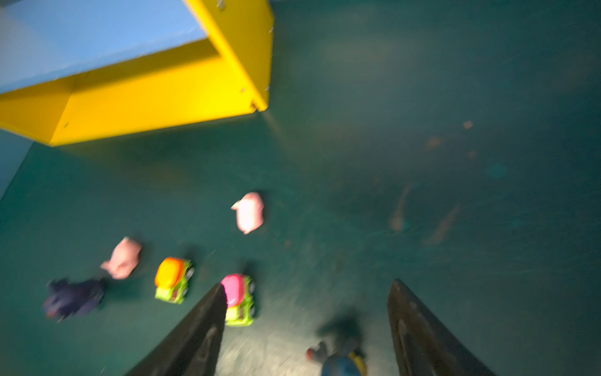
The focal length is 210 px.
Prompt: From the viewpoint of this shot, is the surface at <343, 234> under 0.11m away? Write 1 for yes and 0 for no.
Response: 0

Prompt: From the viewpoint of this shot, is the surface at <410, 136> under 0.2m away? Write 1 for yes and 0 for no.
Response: 0

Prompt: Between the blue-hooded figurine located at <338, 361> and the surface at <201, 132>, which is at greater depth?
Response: From the camera's viewpoint, the farther of the blue-hooded figurine located at <338, 361> and the surface at <201, 132> is the surface at <201, 132>.

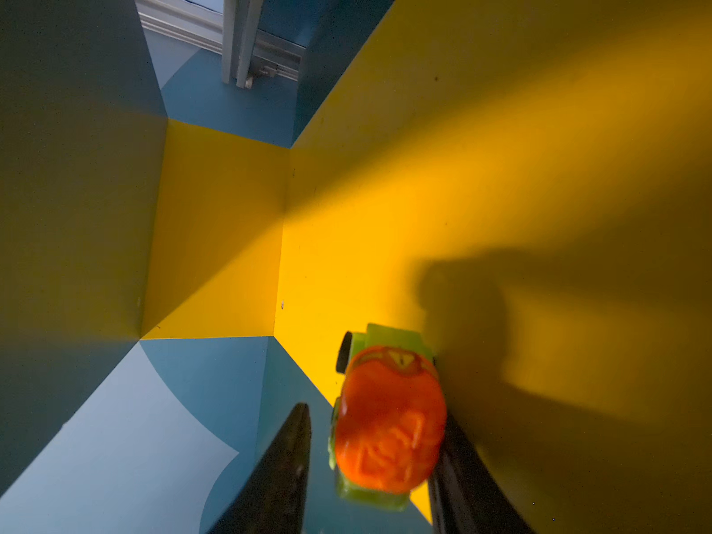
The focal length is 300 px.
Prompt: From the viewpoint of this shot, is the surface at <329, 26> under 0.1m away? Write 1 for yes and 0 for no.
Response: 0

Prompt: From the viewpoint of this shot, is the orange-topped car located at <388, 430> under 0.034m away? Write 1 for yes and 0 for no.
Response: 0

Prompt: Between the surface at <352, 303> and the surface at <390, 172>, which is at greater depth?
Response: From the camera's viewpoint, the farther of the surface at <352, 303> and the surface at <390, 172> is the surface at <352, 303>.

